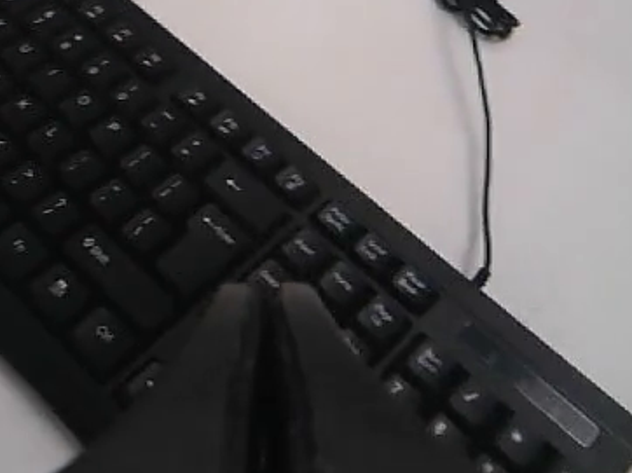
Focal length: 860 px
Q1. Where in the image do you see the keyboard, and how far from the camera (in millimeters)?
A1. 42,135, 332 mm

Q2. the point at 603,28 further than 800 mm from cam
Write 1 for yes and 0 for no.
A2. 0

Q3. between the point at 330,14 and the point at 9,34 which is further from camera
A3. It's the point at 330,14.

